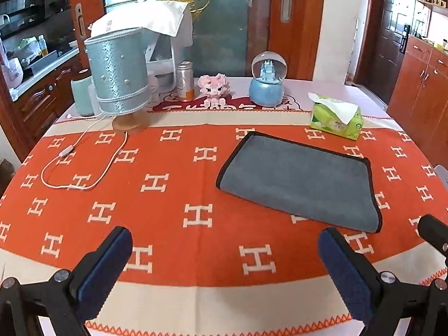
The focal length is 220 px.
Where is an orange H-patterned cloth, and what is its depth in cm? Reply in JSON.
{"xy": [219, 267], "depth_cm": 28.3}
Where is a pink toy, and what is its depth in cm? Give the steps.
Location: (215, 88)
Edge pixels: (212, 76), (217, 108)
Apparent span = sqrt((217 - 212)**2 + (108 - 76)**2) = 32 px
Physical span ~ 9.0 cm
Depth = focal length * physical span / apparent span = 220 * 9.0 / 32 = 61.9 cm
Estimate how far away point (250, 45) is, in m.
0.75
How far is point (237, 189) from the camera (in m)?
0.36
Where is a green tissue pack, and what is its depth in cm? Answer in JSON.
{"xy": [333, 116], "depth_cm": 47.4}
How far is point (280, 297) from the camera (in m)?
0.25
